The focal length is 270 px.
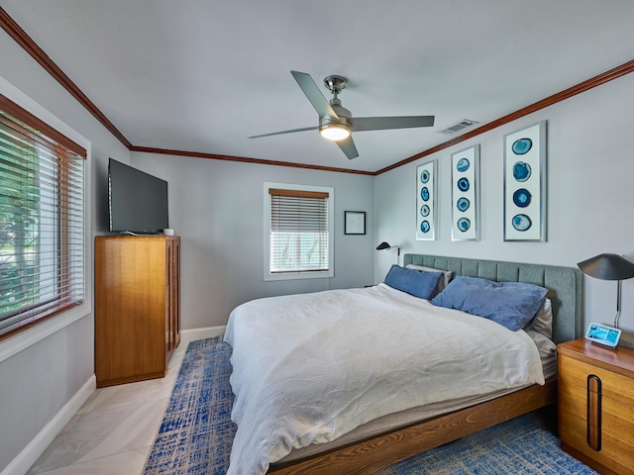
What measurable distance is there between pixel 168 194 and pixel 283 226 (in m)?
1.60

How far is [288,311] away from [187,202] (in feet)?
7.15

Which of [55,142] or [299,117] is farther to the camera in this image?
[299,117]

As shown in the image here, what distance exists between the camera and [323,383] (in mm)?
1427

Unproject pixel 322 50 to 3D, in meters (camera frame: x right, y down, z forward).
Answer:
(0.03, -1.14, 1.66)

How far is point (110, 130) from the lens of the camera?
280cm

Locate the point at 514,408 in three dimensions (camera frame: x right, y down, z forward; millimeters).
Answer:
(1374, 1188, 1884)

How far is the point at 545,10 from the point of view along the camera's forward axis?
54.3 inches

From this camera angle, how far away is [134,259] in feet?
8.60

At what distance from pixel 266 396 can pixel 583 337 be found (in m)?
2.40

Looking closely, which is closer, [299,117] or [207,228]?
[299,117]

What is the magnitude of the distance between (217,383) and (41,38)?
2.82 metres

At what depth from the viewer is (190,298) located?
3654 mm

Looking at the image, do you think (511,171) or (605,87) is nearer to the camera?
(605,87)

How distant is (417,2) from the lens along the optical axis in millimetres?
1329

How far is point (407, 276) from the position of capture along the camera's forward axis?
131 inches

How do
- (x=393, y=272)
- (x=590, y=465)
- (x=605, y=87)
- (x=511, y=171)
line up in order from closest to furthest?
(x=590, y=465) < (x=605, y=87) < (x=511, y=171) < (x=393, y=272)

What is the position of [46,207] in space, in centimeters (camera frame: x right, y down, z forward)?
(-189, -21, 188)

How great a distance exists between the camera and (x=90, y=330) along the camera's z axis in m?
2.44

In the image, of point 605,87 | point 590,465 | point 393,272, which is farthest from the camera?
point 393,272

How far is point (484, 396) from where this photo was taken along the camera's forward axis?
179 centimetres

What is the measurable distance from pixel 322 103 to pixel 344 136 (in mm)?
335

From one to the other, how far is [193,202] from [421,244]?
10.4ft
